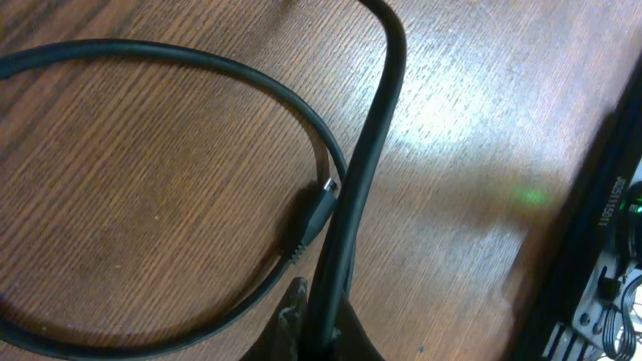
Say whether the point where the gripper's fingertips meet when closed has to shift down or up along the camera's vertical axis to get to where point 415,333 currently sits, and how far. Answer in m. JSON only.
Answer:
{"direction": "down", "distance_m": 0.064}

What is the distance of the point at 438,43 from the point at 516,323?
0.217 meters

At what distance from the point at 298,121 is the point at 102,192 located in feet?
0.296

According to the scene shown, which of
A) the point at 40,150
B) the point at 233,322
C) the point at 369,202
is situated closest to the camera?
the point at 40,150

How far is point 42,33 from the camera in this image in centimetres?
11.9

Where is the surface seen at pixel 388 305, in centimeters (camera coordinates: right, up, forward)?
(4.0, -7.5, 19.6)

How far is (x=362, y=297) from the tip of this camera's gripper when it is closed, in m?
0.102

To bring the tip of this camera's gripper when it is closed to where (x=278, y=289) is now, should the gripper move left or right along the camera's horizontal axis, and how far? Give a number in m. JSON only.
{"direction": "left", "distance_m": 0.021}

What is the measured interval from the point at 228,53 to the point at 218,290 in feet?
0.359

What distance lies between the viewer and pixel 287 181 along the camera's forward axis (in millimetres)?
163

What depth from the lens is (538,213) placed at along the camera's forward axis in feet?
0.818

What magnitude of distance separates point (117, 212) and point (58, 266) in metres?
0.029

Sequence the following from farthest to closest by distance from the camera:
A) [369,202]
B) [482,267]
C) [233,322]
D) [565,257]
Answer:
[565,257], [482,267], [369,202], [233,322]

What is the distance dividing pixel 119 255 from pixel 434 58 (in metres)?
0.194

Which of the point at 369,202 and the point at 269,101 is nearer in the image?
the point at 269,101

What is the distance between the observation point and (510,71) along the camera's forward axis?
0.731 ft

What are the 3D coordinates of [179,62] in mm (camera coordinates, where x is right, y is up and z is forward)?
(-61, 51, 138)

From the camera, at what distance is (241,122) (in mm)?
151

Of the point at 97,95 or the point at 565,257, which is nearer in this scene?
the point at 97,95

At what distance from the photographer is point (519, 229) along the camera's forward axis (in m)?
0.242

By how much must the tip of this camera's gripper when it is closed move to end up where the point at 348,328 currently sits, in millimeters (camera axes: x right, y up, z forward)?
(6, 4, -30)

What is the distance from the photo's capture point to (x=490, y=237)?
0.750 ft

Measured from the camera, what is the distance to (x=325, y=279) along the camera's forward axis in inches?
2.75

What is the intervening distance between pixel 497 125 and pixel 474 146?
2.5 centimetres

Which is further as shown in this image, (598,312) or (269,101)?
(598,312)

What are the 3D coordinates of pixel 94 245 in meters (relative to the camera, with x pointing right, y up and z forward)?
(-0.092, -0.026, 0.131)

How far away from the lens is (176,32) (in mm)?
137
